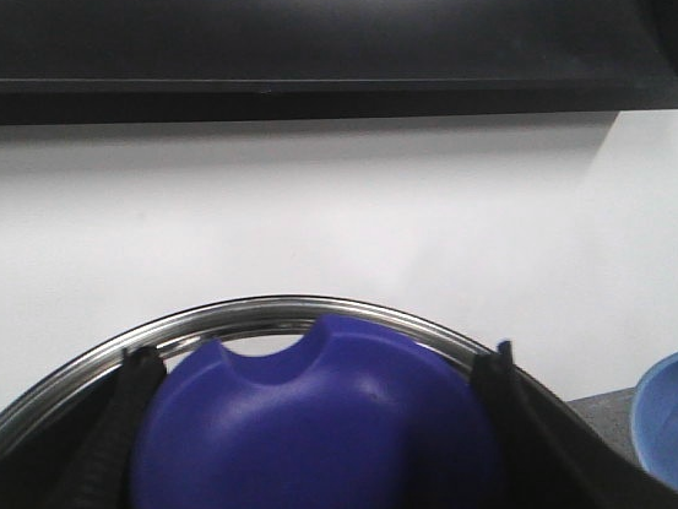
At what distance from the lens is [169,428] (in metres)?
0.087

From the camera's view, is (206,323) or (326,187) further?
(326,187)

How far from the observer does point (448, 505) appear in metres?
0.091

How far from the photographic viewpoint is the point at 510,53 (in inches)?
14.76

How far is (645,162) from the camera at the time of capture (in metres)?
0.521

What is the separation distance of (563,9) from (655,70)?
7.7 centimetres

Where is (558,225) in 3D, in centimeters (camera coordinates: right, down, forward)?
(18.4, -2.5, 51.2)

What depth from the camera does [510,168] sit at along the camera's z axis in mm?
473

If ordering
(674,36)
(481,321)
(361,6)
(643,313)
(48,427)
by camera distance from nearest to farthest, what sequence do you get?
1. (48,427)
2. (361,6)
3. (674,36)
4. (481,321)
5. (643,313)

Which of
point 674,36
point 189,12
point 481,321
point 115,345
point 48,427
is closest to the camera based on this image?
point 48,427

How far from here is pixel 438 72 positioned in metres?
0.354

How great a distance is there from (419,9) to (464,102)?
0.061 metres

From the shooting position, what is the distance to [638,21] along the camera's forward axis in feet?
1.358

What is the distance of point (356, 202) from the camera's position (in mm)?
435

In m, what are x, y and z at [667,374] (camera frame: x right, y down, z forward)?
(0.147, 0.053, 0.280)

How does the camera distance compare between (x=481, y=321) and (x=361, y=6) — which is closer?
(x=361, y=6)

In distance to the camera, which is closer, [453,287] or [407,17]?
[407,17]

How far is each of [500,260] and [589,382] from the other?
192 mm

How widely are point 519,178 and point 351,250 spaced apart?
5.86 inches

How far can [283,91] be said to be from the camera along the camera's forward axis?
31.1 cm

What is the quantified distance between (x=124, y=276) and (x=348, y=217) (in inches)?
6.28

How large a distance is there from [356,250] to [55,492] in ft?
1.273

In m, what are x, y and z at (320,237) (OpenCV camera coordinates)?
(-0.013, -0.012, 0.435)
